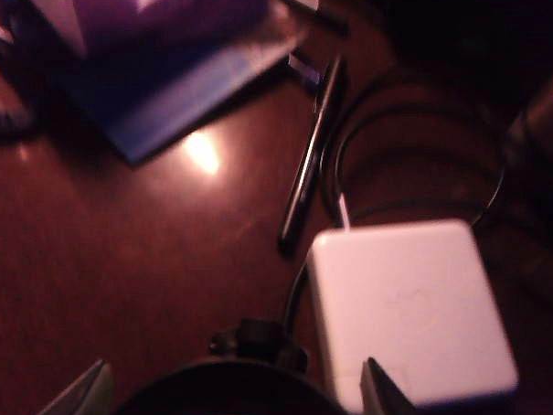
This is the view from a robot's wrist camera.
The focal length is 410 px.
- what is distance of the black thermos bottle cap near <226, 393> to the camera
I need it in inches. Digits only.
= 3.2
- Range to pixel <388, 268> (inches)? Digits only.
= 7.6
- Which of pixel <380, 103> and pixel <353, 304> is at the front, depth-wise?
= pixel <353, 304>
